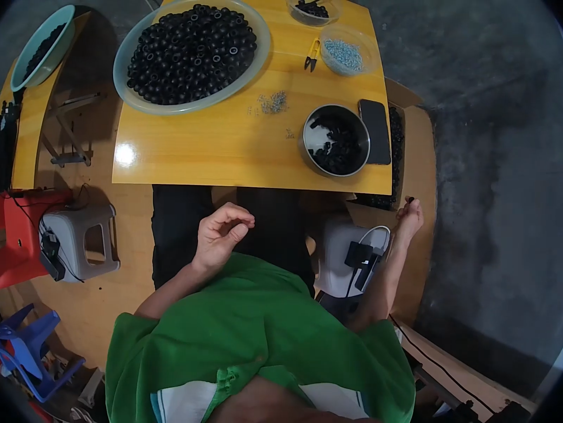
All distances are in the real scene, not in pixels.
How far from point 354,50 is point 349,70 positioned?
7.5cm

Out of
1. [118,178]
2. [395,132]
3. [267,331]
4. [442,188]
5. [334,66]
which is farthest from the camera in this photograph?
[442,188]

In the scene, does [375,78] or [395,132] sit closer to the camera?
[375,78]

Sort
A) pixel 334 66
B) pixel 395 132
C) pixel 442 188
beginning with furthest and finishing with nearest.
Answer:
pixel 442 188
pixel 395 132
pixel 334 66

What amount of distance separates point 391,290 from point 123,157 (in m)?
0.609

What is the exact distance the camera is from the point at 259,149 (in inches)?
15.02

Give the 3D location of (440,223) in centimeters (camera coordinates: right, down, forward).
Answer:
(93.9, 8.0, 102.6)

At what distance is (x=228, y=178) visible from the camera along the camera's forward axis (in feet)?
1.210

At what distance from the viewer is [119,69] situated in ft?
0.788

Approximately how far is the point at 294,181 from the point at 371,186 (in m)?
0.172

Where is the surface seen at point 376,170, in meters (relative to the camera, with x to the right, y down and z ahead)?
(0.204, -0.087, 0.428)

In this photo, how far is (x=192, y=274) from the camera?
0.300 m

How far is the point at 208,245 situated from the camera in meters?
0.293

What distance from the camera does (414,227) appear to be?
0.399 m

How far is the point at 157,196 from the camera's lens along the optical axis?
0.471 m

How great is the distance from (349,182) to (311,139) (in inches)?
4.53

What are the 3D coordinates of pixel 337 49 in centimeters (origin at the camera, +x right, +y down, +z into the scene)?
(13.1, -36.6, 38.2)

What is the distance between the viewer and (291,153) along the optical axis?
39.1 centimetres

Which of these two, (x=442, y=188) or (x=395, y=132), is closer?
(x=395, y=132)

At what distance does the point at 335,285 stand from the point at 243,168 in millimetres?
497

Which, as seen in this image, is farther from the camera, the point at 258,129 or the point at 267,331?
the point at 258,129

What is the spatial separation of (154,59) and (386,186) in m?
0.535

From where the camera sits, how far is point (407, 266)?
1206 millimetres
